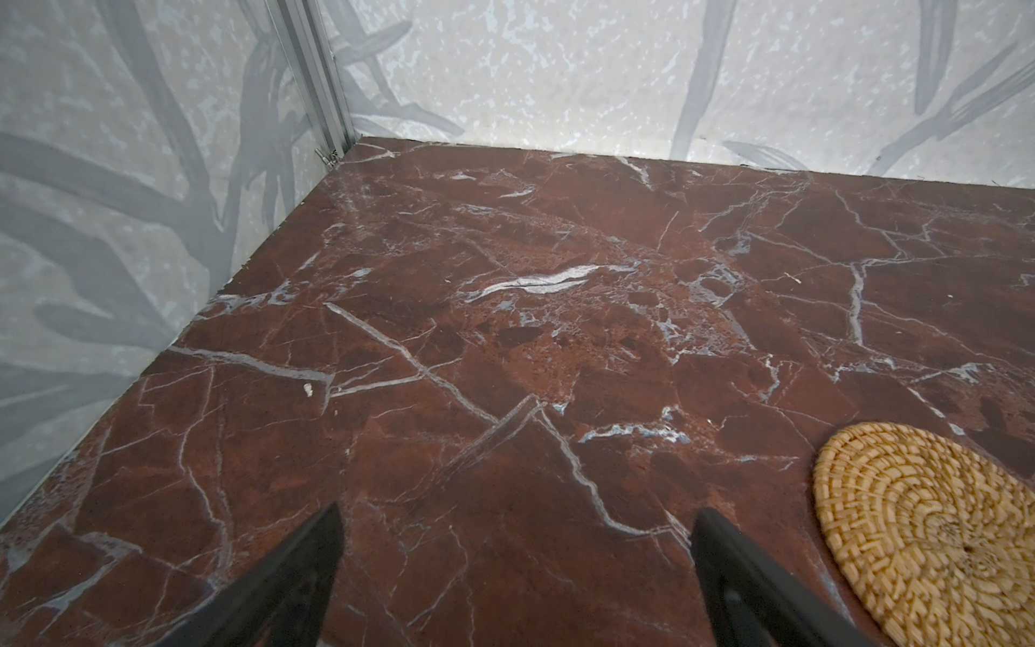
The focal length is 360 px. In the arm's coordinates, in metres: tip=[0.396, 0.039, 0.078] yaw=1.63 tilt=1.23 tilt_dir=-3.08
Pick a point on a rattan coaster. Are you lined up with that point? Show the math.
Rattan coaster: at (925, 515)
Spot straight below the gripper: (514, 588)
Error right in the image ≈ 0.178 m
Error up in the image ≈ 0.022 m
Image right, in the arm's axes = (cos(yaw), sin(yaw)) = (cos(1.63), sin(1.63)) = (-0.059, 0.998)
Image up, in the arm's axes = (-sin(yaw), cos(yaw)) = (-0.998, -0.059)
Move = error right × image right + error up × image up = 0.178 × (-0.059, 0.998) + 0.022 × (-0.998, -0.059) = (-0.032, 0.176) m
Goal = tip + move = (0.396, 0.039) + (-0.032, 0.176) = (0.364, 0.215) m
Length of the move = √((-0.032)² + 0.176²) = 0.179 m
Lined up (within 0.02 m)? 0.179 ≥ 0.02, so no
